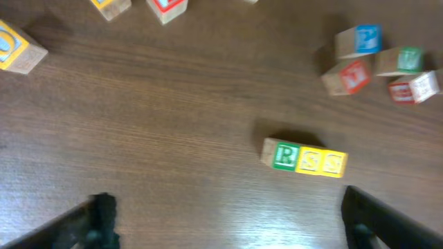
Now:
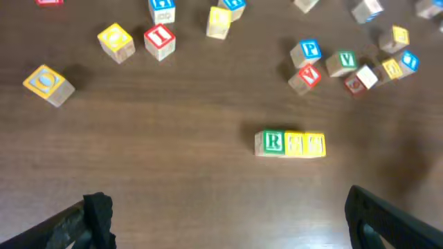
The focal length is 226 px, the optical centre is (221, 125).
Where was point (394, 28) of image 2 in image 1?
out of view
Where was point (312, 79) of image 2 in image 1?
[355, 82]
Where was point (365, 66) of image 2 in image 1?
[427, 74]
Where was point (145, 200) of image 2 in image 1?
[130, 195]
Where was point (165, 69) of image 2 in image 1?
[169, 38]
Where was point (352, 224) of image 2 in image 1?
on the gripper
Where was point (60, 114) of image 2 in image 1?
[28, 85]
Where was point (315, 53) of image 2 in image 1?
[370, 46]
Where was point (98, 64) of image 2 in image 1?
[80, 18]
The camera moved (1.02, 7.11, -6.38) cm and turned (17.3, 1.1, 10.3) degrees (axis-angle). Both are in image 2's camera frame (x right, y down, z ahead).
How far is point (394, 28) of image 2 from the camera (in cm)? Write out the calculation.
Match in image 1: out of view, so can't triangulate
Depth by eye ≈ 40.4 cm
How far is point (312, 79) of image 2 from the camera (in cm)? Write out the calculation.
Match in image 1: (355, 82)
Lens distortion: small
Without the rotation = (355, 82) rotated by (-17.3, -1.1, -10.3) degrees = (342, 129)
Disparity in y = 129 − 79 = 50 px
Pixels from centre = 129 − 125 = 4 px
Depth = (focal length × move down − pixels from centre × move ahead) / disparity = (226 × 7.11 − 4 × (-6.38)) / 50 = (1606.86 − (-25.52)) / 50 = 1632.38 / 50 = 32.6 cm
